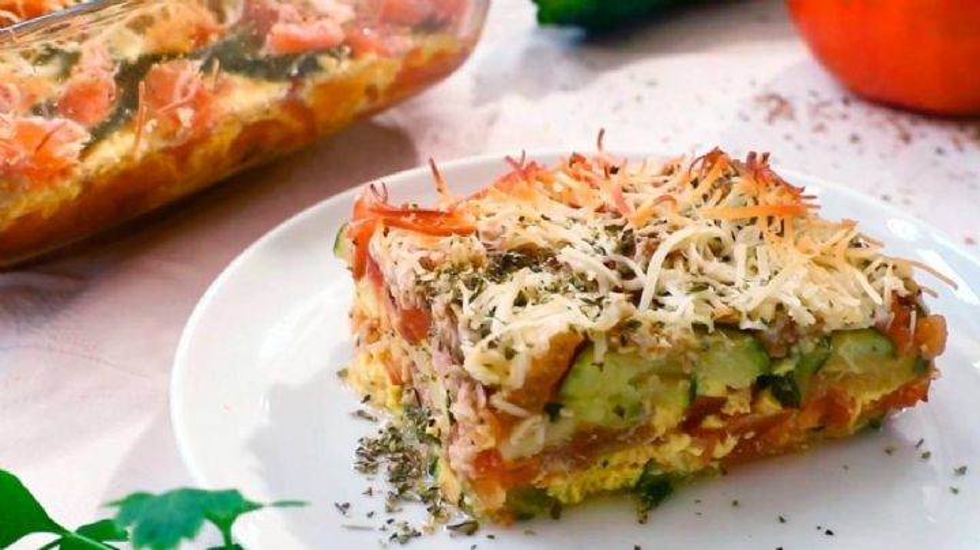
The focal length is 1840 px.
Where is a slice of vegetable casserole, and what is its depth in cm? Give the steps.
Pixel: (626, 327)
Opposite edges: (353, 327), (941, 323)
Apparent size = sqrt((941 - 353)^2 + (327 - 323)^2) = 588 px
Real size: about 11.5 cm
Depth = focal length * real size / apparent size = 1840 * 11.5 / 588 = 36.0 cm
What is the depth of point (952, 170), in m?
0.49
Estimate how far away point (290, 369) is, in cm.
39.1
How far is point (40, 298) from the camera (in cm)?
43.1
